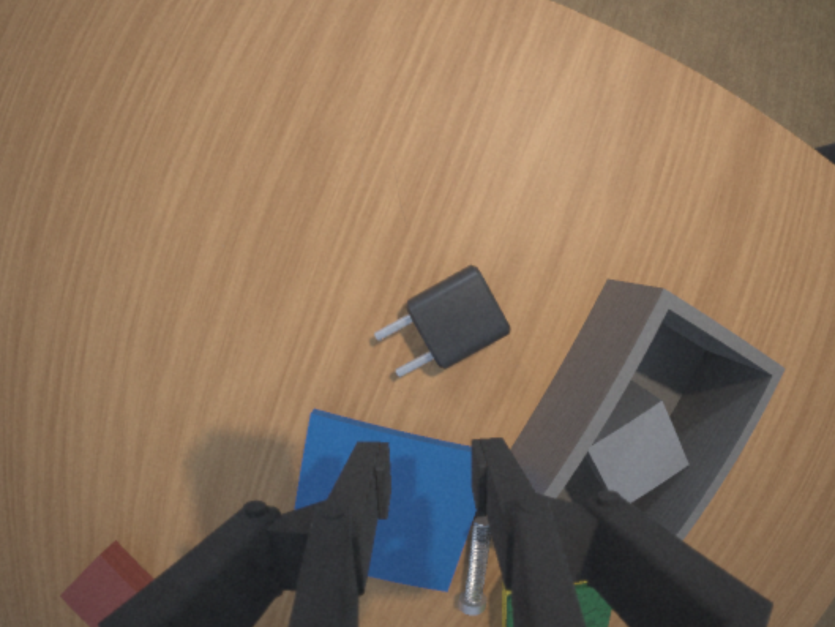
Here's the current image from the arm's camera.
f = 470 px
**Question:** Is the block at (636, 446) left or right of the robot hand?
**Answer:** right

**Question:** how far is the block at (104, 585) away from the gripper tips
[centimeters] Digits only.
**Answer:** 28.0

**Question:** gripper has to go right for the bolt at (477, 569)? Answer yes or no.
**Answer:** yes

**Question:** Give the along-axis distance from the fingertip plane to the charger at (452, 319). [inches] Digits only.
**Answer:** 2.9

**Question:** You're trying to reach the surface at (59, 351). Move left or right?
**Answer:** left

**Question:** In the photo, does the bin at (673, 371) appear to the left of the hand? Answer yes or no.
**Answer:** no

